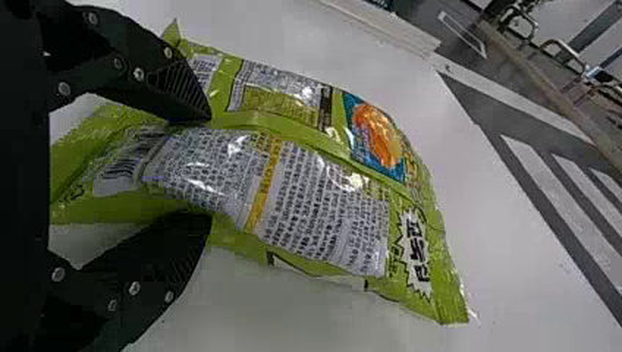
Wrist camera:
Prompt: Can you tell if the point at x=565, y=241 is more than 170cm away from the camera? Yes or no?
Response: yes

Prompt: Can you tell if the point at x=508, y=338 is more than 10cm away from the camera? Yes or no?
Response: yes

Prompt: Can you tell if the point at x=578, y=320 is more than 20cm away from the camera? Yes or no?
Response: yes

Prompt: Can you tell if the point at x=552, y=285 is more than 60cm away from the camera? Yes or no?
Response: no

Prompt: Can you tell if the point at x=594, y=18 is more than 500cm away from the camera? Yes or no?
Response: yes

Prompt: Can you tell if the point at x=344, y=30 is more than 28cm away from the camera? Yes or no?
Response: yes

